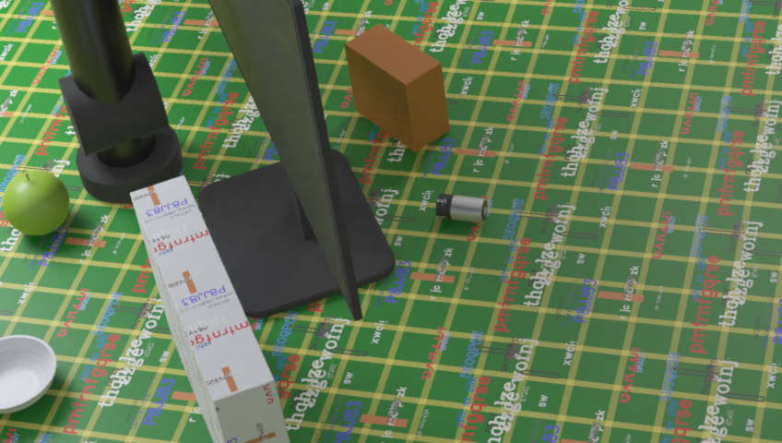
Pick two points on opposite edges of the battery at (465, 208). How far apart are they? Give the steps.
Real size ≈ 5.3 cm
Endpoints: (437, 204), (486, 211)
Size in the image = √((486 − 437)² + (211 − 204)²) = 49 px
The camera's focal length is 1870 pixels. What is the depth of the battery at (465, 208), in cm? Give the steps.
Depth = focal length × real size ÷ size in the image = 1870 × 5.3 ÷ 49 = 202.3 cm
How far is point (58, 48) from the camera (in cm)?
229.2
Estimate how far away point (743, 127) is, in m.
2.032
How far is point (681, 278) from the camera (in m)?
1.879
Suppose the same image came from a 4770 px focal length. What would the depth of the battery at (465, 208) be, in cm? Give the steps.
Depth = focal length × real size ÷ size in the image = 4770 × 5.3 ÷ 49 = 515.9 cm
